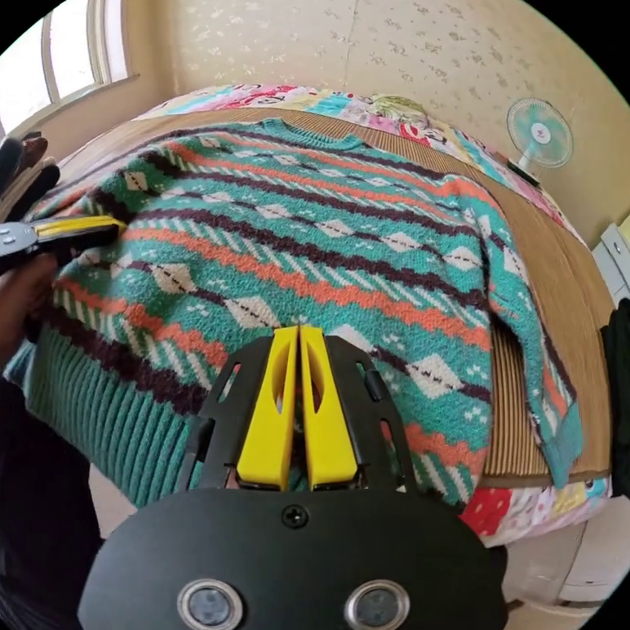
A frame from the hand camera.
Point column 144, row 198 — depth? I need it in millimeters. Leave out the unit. 250
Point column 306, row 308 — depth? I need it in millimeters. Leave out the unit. 185
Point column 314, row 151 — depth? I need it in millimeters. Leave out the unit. 343
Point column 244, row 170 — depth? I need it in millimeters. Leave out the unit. 297
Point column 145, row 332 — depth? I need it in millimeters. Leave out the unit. 151
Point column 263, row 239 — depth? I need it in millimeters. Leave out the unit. 222
